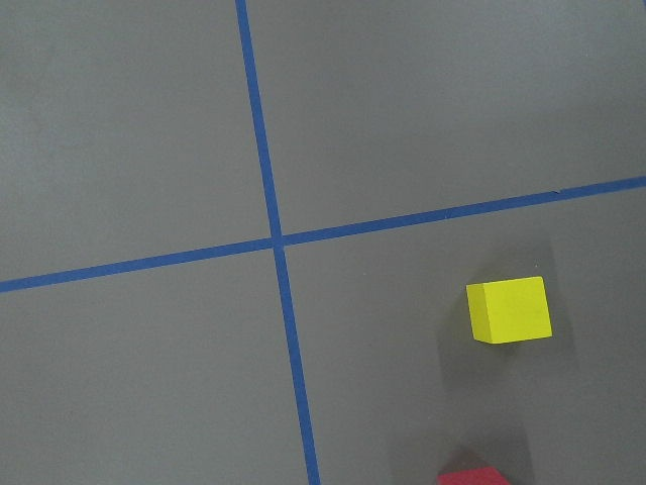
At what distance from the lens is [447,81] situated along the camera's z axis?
451 mm

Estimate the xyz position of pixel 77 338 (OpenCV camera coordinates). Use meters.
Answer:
(-0.226, 0.087, 0.429)

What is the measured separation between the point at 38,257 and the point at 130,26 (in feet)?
0.79

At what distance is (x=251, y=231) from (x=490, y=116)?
25.1 cm

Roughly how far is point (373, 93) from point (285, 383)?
284 millimetres

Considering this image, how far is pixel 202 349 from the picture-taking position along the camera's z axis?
427 millimetres

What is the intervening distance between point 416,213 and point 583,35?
24.2 cm

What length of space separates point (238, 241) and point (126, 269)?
0.351 ft

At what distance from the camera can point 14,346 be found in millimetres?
429

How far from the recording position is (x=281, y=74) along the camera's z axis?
453mm

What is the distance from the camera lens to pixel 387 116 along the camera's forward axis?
0.45 m

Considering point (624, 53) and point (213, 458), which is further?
point (624, 53)

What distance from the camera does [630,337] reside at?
0.42 meters

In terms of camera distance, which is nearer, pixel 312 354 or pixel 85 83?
pixel 312 354

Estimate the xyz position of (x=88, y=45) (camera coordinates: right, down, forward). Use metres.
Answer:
(-0.231, -0.195, 0.459)

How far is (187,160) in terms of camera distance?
44.6 centimetres

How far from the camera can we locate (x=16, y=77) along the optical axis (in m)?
0.46

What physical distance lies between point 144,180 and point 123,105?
0.254 ft

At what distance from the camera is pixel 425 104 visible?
449 millimetres

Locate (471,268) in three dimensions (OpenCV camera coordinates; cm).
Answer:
(13.7, 2.2, 43.2)

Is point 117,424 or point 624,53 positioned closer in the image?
point 117,424
